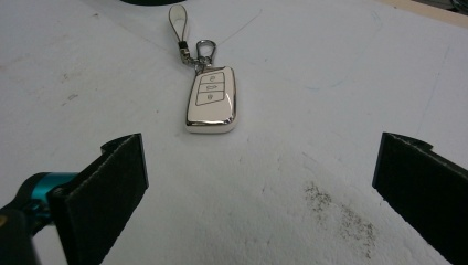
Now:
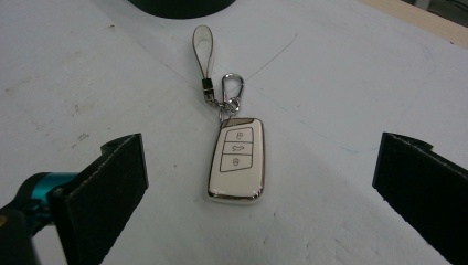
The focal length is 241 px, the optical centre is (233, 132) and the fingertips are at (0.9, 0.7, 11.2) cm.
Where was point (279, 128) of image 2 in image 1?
[249, 77]
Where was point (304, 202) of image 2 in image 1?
[273, 128]
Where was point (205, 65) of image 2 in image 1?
[181, 35]
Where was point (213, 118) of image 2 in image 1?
[189, 74]
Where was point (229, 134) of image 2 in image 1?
[203, 78]
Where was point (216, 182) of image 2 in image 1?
[193, 114]
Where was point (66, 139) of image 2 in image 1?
[57, 100]
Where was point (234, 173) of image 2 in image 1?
[208, 105]
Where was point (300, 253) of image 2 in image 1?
[272, 165]
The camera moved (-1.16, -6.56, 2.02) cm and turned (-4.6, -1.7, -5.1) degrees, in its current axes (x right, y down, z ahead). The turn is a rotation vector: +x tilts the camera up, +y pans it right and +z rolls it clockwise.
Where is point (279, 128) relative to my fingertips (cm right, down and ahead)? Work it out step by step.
Match in image 1: (249, 77)
Lens distortion: small
Without the rotation = (249, 77) rotated by (4.6, 1.7, 5.1) degrees = (262, 58)
Parallax in y = 58 - 128 = -70 px
Pixels from centre = 58 - 132 = -74 px
Depth = (focal length · move down - pixels from centre · move ahead) / parallax = (241 · (-6.56) - (-74) · 2.02) / (-70) = (-1580.96 - (-149.48)) / (-70) = -1431.48 / (-70) = 20.4 cm
Right of the camera = (x - centre x) · depth / focal length = (279 - 233) · 20.4 / 241 = 3.9 cm
Down from the camera = (y - centre y) · depth / focal length = (128 - 132) · 20.4 / 241 = -0.3 cm
Offset = (right, down, depth) - fingertips = (3.9, -0.3, 20.4) - (0.9, 0.7, 11.2) = (3.0, -1.0, 9.2) cm
Would the fingertips close on that exact spot? no
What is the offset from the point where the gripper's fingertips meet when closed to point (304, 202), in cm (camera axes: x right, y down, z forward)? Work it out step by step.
Match in image 1: (273, 128)
Lens distortion: small
Without the rotation = (273, 128) rotated by (4.6, 1.7, 5.1) degrees = (282, 112)
Parallax in y = 112 - 202 = -90 px
Pixels from centre = 112 - 132 = -20 px
Depth = (focal length · move down - pixels from centre · move ahead) / parallax = (241 · (-6.56) - (-20) · 2.02) / (-90) = (-1580.96 - (-40.4)) / (-90) = -1540.56 / (-90) = 17.1 cm
Right of the camera = (x - centre x) · depth / focal length = (304 - 233) · 17.1 / 241 = 5.0 cm
Down from the camera = (y - centre y) · depth / focal length = (202 - 132) · 17.1 / 241 = 5.0 cm
Offset = (right, down, depth) - fingertips = (5.0, 5.0, 17.1) - (0.9, 0.7, 11.2) = (4.1, 4.3, 5.9) cm
Would the fingertips close on that exact spot? no
